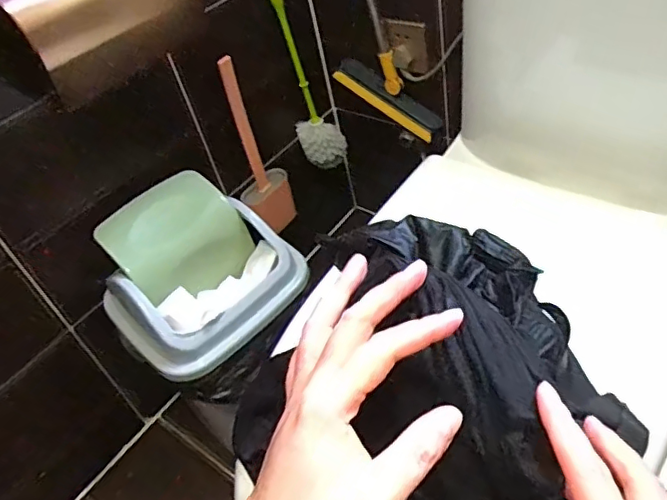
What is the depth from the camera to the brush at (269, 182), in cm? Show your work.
Edge pixels: (230, 57), (273, 229)
Actual size parallel to the image plane ≈ 27.8 cm
Size in the image = √((273 - 230)² + (229 - 57)²) = 177 px
Focal length ≈ 560 px
Depth = focal length · actual size / size in the image = 560 · 27.8 / 177 = 88.0 cm
